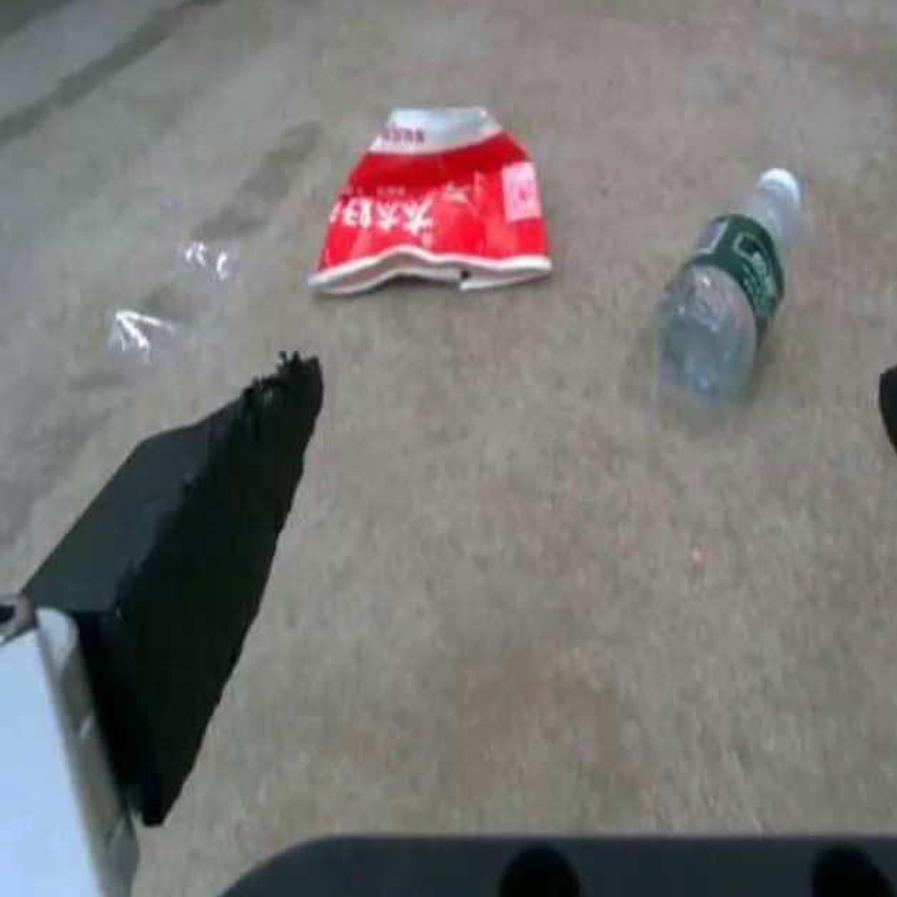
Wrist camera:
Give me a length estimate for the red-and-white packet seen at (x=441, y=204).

14.7 cm

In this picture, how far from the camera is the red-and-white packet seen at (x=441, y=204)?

48.7 cm

